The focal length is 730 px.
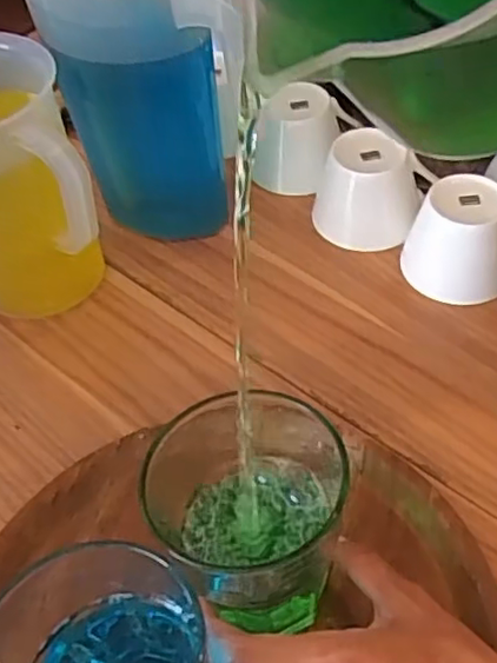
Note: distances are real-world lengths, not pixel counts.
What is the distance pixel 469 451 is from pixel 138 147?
1.143 feet

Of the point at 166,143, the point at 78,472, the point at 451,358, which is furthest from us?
the point at 166,143

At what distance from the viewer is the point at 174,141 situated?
0.60 metres

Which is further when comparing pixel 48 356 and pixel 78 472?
pixel 48 356

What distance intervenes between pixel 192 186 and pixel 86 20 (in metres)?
0.19

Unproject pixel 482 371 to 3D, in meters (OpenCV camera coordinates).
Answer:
(0.166, 0.028, 0.496)

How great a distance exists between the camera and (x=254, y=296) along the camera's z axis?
1.858 feet

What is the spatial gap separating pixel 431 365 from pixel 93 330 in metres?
0.25

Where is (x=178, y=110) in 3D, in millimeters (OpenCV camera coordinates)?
(-52, -170, 574)

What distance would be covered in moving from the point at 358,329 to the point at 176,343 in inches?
5.33

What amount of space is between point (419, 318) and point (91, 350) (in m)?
0.24

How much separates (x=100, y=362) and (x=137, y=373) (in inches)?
1.18

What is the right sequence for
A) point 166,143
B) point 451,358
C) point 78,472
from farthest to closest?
1. point 166,143
2. point 451,358
3. point 78,472

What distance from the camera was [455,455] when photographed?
17.88 inches

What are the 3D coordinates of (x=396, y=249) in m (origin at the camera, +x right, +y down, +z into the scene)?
(0.122, -0.067, 0.586)

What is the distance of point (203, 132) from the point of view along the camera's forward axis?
0.60 metres

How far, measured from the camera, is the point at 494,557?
41.1 centimetres

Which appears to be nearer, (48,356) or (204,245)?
(48,356)

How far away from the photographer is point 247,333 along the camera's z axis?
54.0cm

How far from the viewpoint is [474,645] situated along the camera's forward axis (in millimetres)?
314

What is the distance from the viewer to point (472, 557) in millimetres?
393

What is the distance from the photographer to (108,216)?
63.1 cm

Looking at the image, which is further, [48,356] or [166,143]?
[166,143]
